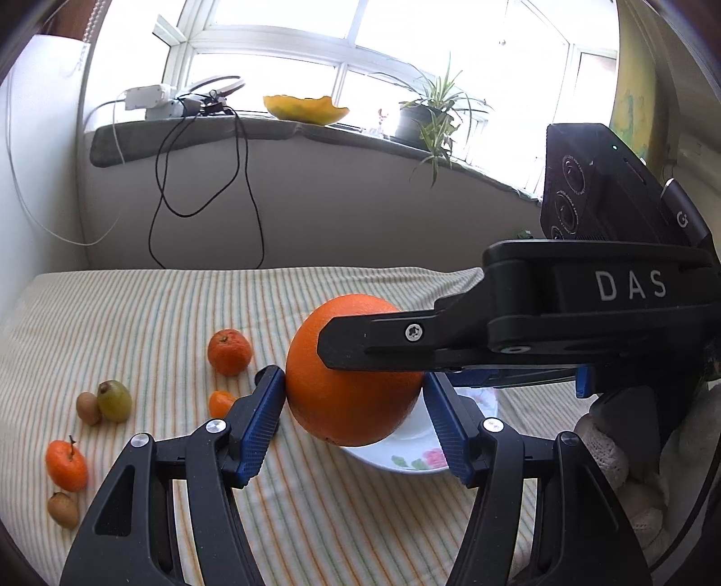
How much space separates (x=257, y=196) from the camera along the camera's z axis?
485 millimetres

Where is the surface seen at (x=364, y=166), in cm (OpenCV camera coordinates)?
(1.9, -27.5, 52.1)

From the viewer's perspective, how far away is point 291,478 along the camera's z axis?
15.8cm

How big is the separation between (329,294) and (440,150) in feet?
1.16

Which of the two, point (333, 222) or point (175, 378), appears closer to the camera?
point (175, 378)

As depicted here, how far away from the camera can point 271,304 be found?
0.31m

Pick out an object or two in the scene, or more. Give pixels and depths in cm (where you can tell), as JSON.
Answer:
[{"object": "mandarin", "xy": [229, 346], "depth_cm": 20.6}, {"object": "windowsill", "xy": [203, 132], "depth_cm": 36.7}, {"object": "green fruit", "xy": [115, 400]}]

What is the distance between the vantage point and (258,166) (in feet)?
1.47

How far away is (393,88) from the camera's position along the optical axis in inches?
41.40

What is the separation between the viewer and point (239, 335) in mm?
219

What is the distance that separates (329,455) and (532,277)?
18.7cm

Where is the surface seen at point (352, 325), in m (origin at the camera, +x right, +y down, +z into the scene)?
(-0.001, 0.008, 0.087)

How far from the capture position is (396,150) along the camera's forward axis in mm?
520

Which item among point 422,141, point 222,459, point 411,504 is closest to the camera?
point 222,459

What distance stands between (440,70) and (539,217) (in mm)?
993

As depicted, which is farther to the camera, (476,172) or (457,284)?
(476,172)

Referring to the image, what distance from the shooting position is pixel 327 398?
97mm

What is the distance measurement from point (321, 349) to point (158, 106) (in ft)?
1.89
